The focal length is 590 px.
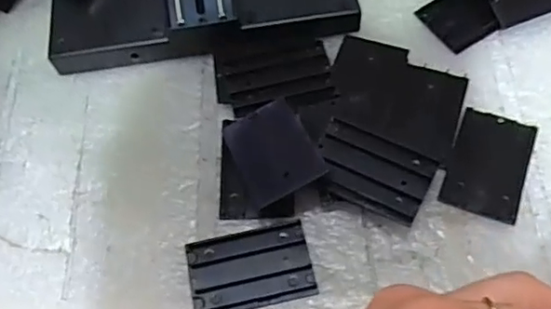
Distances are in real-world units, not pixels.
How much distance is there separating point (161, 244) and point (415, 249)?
0.12m

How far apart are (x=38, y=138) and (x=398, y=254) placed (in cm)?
19.2

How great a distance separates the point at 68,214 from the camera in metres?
0.28

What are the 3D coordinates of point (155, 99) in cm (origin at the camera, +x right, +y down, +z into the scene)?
(-6.4, -3.0, 31.5)

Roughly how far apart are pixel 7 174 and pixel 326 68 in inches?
6.72

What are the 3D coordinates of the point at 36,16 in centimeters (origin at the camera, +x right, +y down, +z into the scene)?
(-14.2, -8.2, 35.1)

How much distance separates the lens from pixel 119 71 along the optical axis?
32.8 cm

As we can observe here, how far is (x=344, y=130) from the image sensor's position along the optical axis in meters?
0.28

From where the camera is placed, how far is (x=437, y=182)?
282mm

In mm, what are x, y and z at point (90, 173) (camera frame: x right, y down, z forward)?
(-92, 10, 295)

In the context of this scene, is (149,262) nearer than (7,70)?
Yes

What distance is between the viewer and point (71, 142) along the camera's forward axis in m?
0.30

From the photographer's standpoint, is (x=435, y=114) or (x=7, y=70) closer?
(x=435, y=114)

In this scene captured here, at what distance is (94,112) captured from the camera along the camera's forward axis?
31.5 centimetres

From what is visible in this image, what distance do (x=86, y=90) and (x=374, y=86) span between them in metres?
0.15

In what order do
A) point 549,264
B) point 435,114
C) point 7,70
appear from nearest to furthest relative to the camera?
point 549,264 < point 435,114 < point 7,70

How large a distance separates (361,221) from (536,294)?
10.7cm

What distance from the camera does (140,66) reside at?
328mm

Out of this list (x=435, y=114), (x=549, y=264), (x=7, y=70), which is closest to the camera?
(x=549, y=264)

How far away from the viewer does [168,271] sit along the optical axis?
26.7 cm

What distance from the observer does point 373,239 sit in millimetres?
272

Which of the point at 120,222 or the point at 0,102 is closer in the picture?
the point at 120,222

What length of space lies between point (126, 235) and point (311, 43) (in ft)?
0.45
